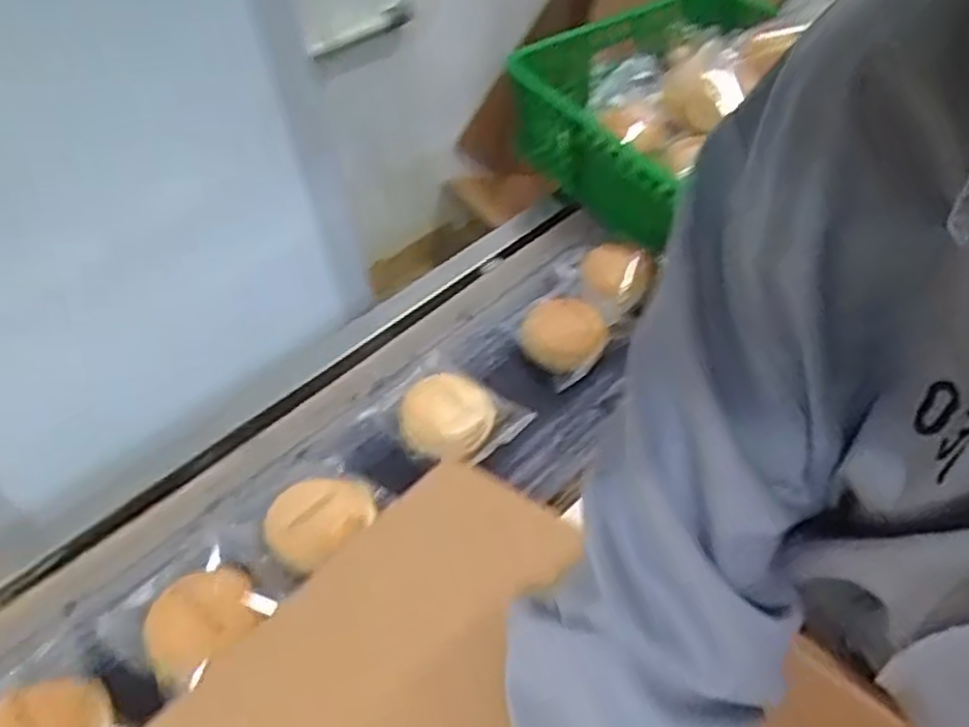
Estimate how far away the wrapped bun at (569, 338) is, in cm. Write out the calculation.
Edge pixels: (535, 302), (592, 367)
Actual span: about 10.0 cm
Span in the image = sqrt((592 - 535)^2 + (367 - 302)^2) = 86 px
Focal length: about 740 px
Distance from the camera = focal length * actual span / span in the image = 740 * 10.0 / 86 = 86.0 cm
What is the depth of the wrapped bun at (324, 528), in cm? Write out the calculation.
Edge pixels: (274, 554), (365, 481)
Actual span: about 11.4 cm
Span in the image = sqrt((365 - 274)^2 + (554 - 481)^2) = 117 px
Distance from the camera = focal length * actual span / span in the image = 740 * 11.4 / 117 = 72.1 cm
